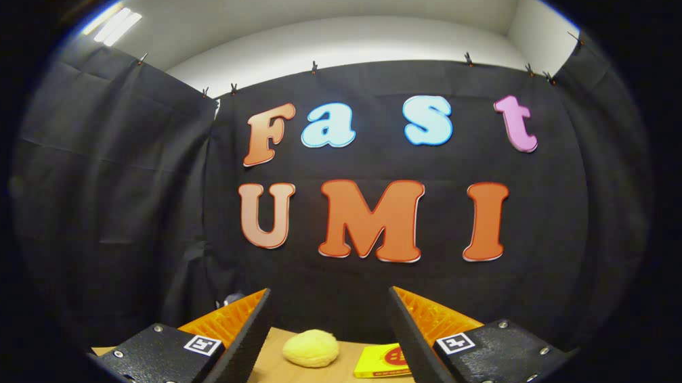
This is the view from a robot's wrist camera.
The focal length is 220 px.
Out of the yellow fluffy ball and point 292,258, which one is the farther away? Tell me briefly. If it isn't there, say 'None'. Probably point 292,258.
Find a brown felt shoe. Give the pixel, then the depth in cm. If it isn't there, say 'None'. None
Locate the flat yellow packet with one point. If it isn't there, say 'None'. 382,361
